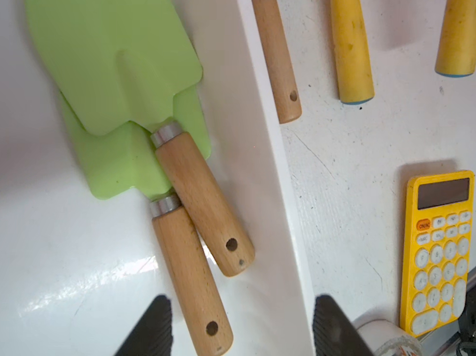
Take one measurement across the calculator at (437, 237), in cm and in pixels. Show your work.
Real size: about 13.3 cm
Opposite edges: (433, 328), (441, 174)
Apparent size = sqrt((441 - 433)^2 + (328 - 174)^2) = 154 px
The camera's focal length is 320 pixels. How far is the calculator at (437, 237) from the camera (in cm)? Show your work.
Depth = focal length * real size / apparent size = 320 * 13.3 / 154 = 27.6 cm
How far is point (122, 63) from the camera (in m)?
0.175
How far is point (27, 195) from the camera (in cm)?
16.3
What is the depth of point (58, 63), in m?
0.161
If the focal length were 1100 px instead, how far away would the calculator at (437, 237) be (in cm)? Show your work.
Depth = focal length * real size / apparent size = 1100 * 13.3 / 154 = 95.0 cm
